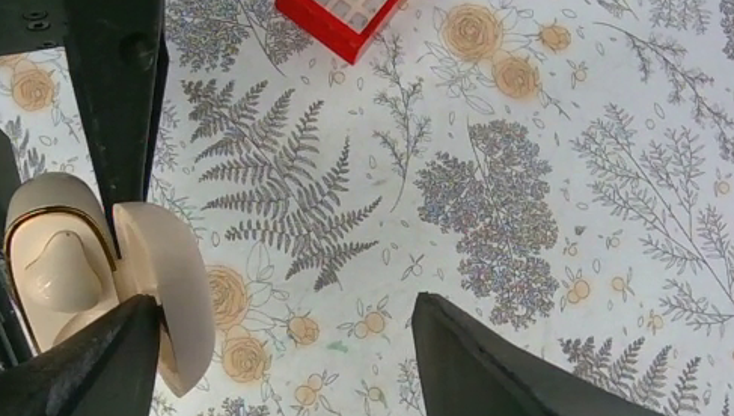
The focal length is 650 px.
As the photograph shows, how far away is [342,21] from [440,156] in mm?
104

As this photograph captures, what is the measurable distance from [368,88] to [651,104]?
0.19 metres

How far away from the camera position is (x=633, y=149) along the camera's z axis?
445 mm

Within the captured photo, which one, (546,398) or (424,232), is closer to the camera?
(546,398)

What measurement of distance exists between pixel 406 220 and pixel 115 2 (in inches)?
11.96

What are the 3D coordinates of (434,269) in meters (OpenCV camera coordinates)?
(0.041, 0.038, 0.413)

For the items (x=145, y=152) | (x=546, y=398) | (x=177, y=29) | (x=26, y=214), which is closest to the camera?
(x=546, y=398)

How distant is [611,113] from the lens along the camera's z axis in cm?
44.6

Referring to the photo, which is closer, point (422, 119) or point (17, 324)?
point (17, 324)

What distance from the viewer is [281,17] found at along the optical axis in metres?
0.42

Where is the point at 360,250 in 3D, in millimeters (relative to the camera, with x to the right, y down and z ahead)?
(-5, 27, 407)

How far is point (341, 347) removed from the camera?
0.40 meters

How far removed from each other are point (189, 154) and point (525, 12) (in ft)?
0.78

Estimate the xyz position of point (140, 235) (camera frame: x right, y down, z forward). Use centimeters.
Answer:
(-4.8, 0.6, 13.3)

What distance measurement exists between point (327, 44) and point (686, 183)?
0.814 feet

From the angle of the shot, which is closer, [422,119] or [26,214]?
[26,214]

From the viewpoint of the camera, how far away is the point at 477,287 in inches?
16.34

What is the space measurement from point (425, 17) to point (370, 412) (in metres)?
0.25

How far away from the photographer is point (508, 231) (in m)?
0.42

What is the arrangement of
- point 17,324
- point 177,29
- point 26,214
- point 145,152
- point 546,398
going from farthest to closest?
point 177,29 > point 17,324 > point 145,152 > point 26,214 > point 546,398

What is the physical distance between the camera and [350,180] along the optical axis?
413 millimetres

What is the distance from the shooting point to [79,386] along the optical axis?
8.9 centimetres

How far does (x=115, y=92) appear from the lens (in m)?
0.14
